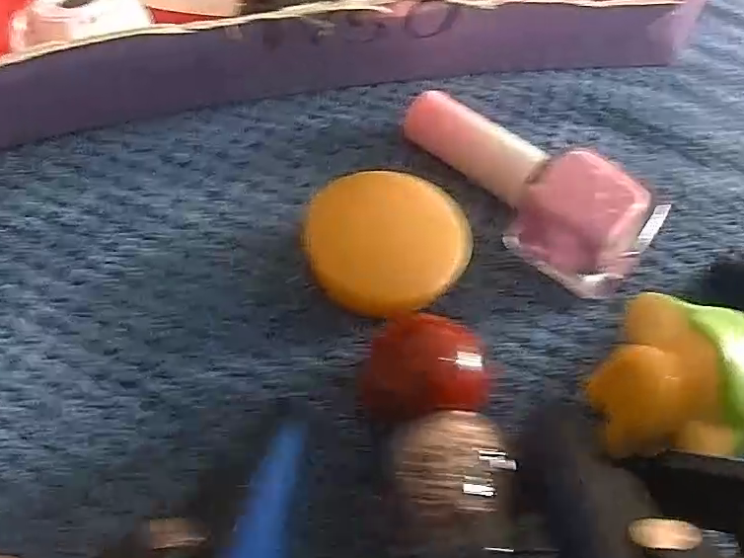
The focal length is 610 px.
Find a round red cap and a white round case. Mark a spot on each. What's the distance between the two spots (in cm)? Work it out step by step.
Round red cap: at (424, 374), depth ≈ 11.4 cm
White round case: at (78, 10), depth ≈ 15.3 cm
Difference in the image plane ≈ 14.2 cm
Depth difference = 15.3 - 11.4 = 3.9 cm
Total distance = √(difference in the image plane² + depth difference²) = √(14.2² + 3.9²) = 14.7 cm
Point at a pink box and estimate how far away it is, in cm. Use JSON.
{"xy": [260, 75], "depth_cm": 17.2}
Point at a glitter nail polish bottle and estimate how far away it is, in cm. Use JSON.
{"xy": [443, 489], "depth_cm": 9.9}
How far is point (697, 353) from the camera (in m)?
0.12
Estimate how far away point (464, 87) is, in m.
0.20
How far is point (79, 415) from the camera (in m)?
0.12
